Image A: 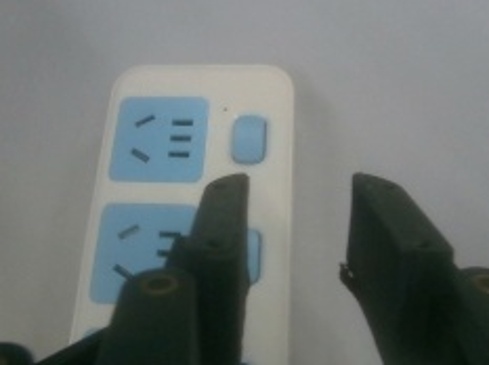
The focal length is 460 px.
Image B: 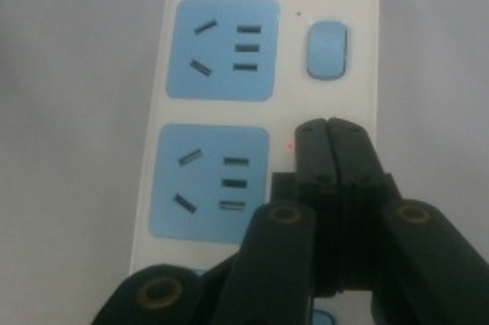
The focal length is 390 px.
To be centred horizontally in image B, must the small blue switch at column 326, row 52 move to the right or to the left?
left

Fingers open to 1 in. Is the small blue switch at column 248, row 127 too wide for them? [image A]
No

